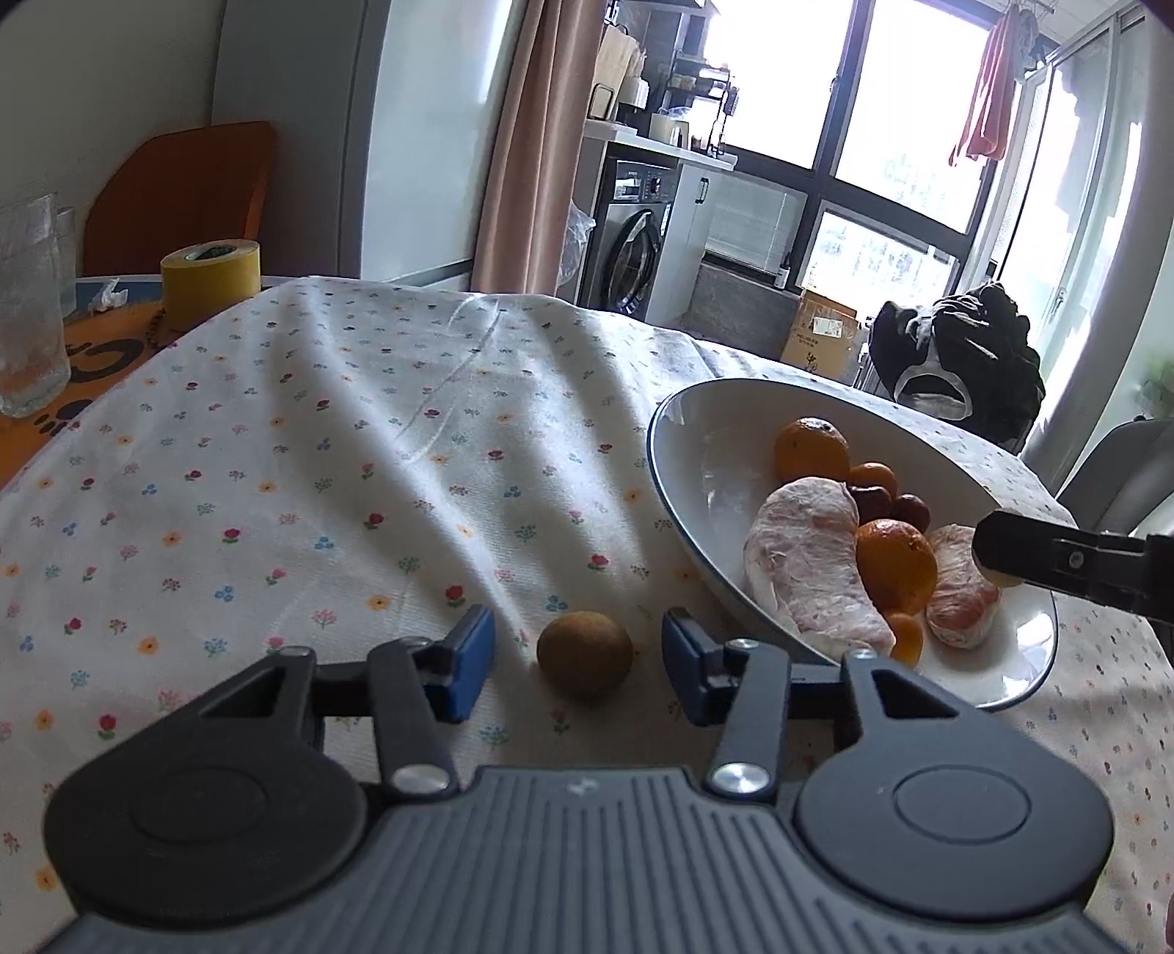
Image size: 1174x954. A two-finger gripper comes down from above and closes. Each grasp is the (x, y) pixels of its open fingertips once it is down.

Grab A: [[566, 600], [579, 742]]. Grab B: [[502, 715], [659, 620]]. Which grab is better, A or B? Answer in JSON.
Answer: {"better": "A", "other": "blocked"}

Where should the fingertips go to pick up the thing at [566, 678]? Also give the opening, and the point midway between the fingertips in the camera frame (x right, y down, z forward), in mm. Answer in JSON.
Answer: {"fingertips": [[501, 654], [655, 671]], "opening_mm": 47, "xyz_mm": [-1, 52, 156]}

